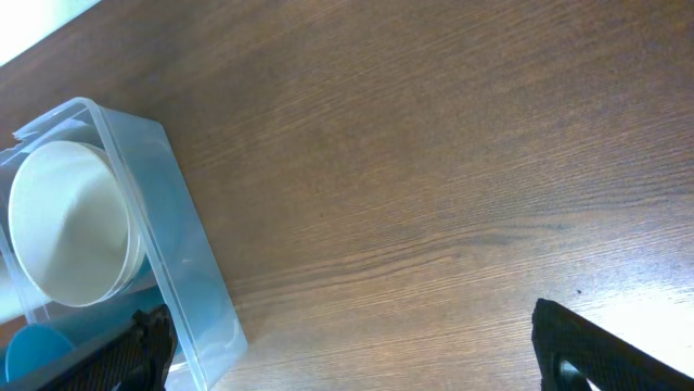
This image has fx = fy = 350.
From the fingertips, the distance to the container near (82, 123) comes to 37.7 centimeters.
